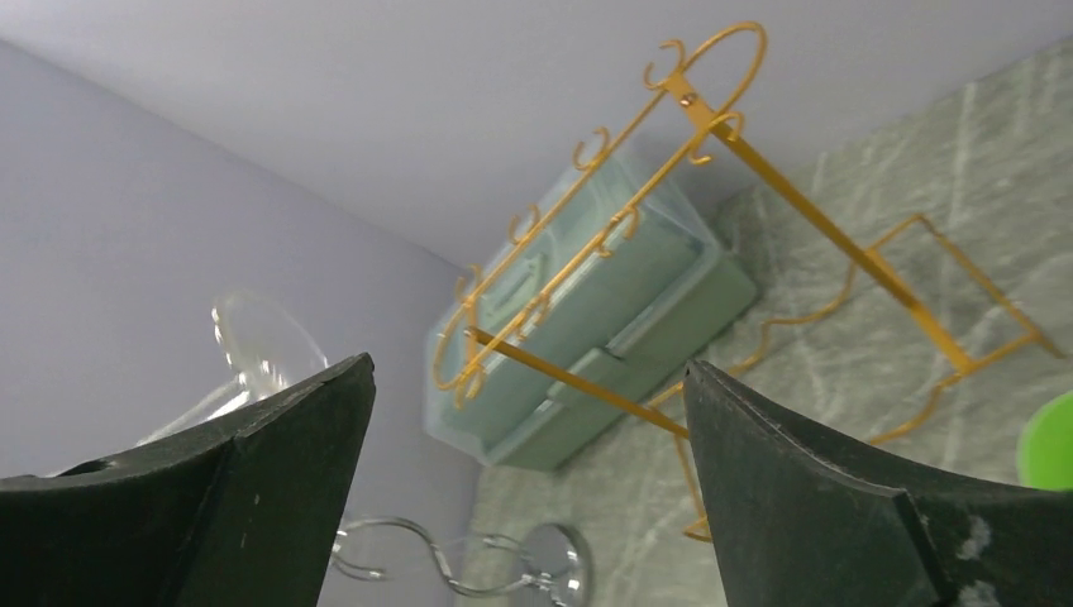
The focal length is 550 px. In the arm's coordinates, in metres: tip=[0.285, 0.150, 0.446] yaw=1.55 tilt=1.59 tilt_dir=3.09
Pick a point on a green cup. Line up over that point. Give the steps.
Green cup: at (1044, 445)
Spot straight below the gripper: below the image
Offset right in the image ≈ 0.063 m
Offset up in the image ≈ 0.043 m
Image right, in the arm's axes = (cos(yaw), sin(yaw)) = (cos(1.55), sin(1.55)) = (0.021, 1.000)
Image up, in the arm's axes = (-sin(yaw), cos(yaw)) = (-1.000, 0.021)
Move = offset right × image right + offset up × image up = 0.063 × (0.021, 1.000) + 0.043 × (-1.000, 0.021) = (-0.042, 0.064) m
Goal = tip + move = (0.285, 0.150) + (-0.042, 0.064) = (0.243, 0.214) m
Distance to move = √((-0.042)² + 0.064²) = 0.077 m
Lined up before moving (within 0.02 m)? 0.077 ≥ 0.02, so no
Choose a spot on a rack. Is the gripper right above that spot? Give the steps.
Rack: at (720, 123)
Spot straight below the gripper: below the image
Offset right in the image ≈ 0.037 m
Offset up in the image ≈ 0.191 m
Image right, in the arm's axes = (cos(yaw), sin(yaw)) = (cos(1.55), sin(1.55)) = (0.021, 1.000)
Image up, in the arm's axes = (-sin(yaw), cos(yaw)) = (-1.000, 0.021)
Move = offset right × image right + offset up × image up = 0.037 × (0.021, 1.000) + 0.191 × (-1.000, 0.021) = (-0.190, 0.041) m
Goal = tip + move = (0.285, 0.150) + (-0.190, 0.041) = (0.095, 0.191) m
Distance to move = √((-0.190)² + 0.041²) = 0.194 m
Lined up (within 0.02 m)? 0.194 ≥ 0.02, so no
